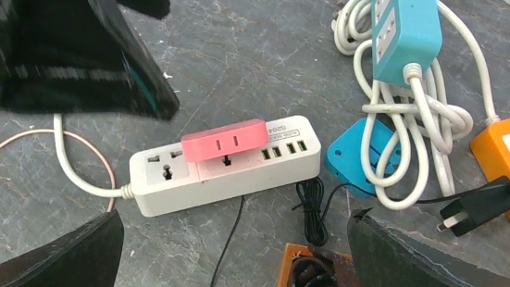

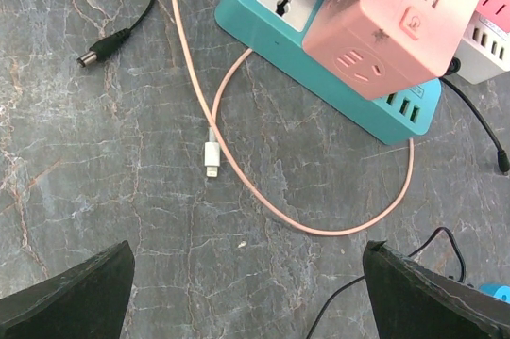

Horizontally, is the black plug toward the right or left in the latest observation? Left.
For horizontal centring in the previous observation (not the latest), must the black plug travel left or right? Left.
